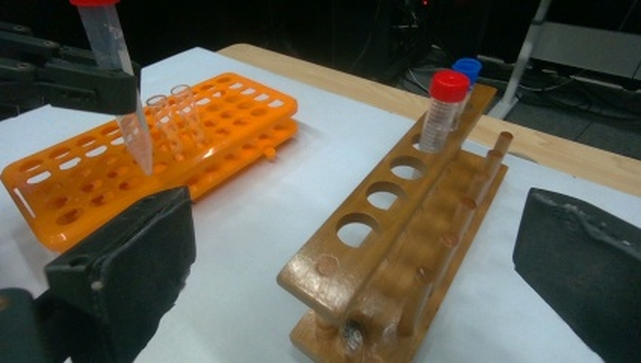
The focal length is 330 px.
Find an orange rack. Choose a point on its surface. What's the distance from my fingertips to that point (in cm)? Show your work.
Where the fingertips would meet: at (346, 200), depth: about 11.2 cm
Orange rack: at (114, 165), depth: about 27.4 cm
Ahead = object depth - fingertip depth = 27.4 - 11.2 = 16.2 cm
Right of the fingertips: about -18.1 cm
Down from the fingertips: about -1.9 cm
Distance = sqrt(ahead^2 + right^2 + down^2) = sqrt(16.2^2 + (-18.1)^2 + (-1.9)^2) = 24.4 cm
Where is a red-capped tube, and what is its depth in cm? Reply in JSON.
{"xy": [442, 109], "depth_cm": 19.4}
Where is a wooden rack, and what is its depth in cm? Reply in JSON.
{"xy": [393, 242], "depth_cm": 16.7}
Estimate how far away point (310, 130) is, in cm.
38.8
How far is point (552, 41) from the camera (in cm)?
134.2
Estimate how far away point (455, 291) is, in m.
0.233
